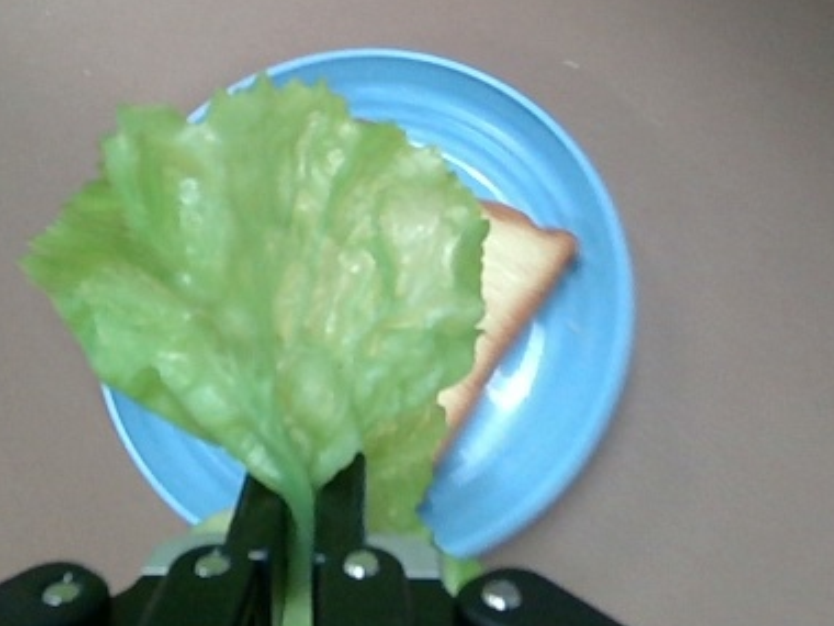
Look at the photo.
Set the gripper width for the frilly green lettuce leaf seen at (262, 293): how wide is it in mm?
74mm
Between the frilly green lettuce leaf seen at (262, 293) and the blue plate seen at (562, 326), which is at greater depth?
the blue plate
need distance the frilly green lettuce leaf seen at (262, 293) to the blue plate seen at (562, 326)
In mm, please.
193mm
